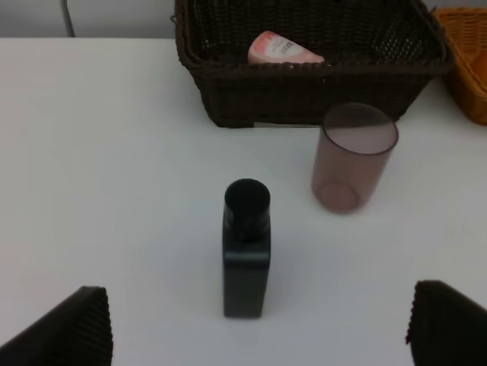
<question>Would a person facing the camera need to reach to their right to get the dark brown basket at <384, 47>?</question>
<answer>no</answer>
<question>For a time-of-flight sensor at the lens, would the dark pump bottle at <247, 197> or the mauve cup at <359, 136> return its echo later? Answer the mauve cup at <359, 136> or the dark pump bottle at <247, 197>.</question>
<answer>the mauve cup</answer>
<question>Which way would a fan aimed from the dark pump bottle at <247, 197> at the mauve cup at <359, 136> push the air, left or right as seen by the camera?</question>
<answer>right</answer>
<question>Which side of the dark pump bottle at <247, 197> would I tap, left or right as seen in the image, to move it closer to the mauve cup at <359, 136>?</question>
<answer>left</answer>
